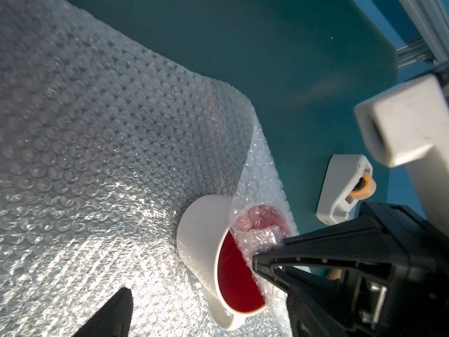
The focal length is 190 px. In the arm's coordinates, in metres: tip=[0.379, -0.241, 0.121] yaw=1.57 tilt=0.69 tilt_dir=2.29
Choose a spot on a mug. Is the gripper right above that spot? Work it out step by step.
Mug: at (200, 230)
Spot straight below the gripper: (155, 226)
Offset right in the image ~ 0.024 m
Offset up in the image ~ 0.005 m, after correcting for the viewing angle (in raw pixels, the point is below the landing spot)
Image right, in the arm's axes = (cos(yaw), sin(yaw)) = (cos(1.57), sin(1.57)) = (0.001, 1.000)
Image up, in the arm's axes = (-sin(yaw), cos(yaw)) = (-1.000, 0.001)
Move = offset right * image right + offset up * image up = 0.024 * (0.001, 1.000) + 0.005 * (-1.000, 0.001) = (-0.005, 0.024) m
New position = tip + move = (0.379, -0.241) + (-0.005, 0.024) = (0.374, -0.217) m
Distance to move = sqrt((-0.005)**2 + 0.024**2) = 0.025 m
Lined up (within 0.02 m)? 0.025 >= 0.02, so no
